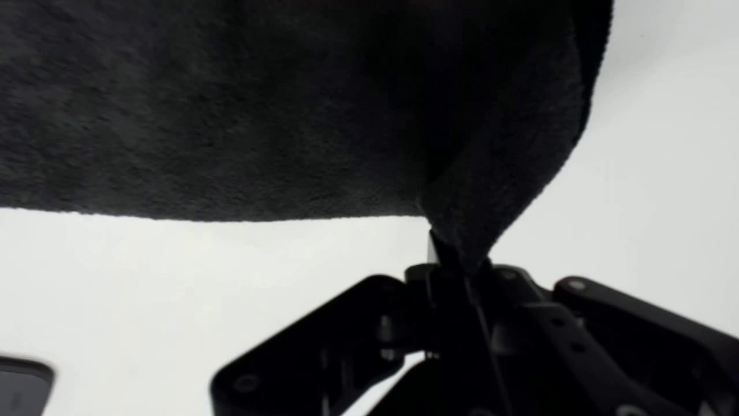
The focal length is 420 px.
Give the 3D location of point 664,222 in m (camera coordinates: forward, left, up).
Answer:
(0.269, -0.186, -0.008)

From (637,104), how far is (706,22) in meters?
0.042

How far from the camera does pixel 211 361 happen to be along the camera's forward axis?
0.243 m

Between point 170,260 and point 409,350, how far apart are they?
129 mm

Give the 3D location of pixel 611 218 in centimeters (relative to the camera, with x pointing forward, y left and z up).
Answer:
(25.4, -14.4, -0.5)

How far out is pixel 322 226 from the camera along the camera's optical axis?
8.13 inches

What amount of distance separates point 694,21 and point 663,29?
16 millimetres

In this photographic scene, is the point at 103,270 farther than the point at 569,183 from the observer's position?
No

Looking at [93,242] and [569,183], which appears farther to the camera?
[569,183]

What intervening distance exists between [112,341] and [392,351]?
0.559ft

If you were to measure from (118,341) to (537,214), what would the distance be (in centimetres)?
23.4

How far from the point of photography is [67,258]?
0.185 meters

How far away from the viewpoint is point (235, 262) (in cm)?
20.8

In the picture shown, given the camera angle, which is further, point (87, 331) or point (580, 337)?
point (87, 331)

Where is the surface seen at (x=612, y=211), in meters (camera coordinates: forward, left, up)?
(0.251, -0.142, -0.001)

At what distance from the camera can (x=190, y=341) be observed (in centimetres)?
23.0

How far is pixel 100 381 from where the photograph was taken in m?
0.232

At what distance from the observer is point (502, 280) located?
125 mm

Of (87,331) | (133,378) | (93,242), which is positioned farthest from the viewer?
(133,378)

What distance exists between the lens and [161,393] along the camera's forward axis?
0.249 m

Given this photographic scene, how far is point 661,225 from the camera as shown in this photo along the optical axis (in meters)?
0.269

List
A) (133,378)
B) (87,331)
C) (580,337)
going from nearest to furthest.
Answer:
(580,337) → (87,331) → (133,378)

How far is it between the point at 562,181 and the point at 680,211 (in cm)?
10.1
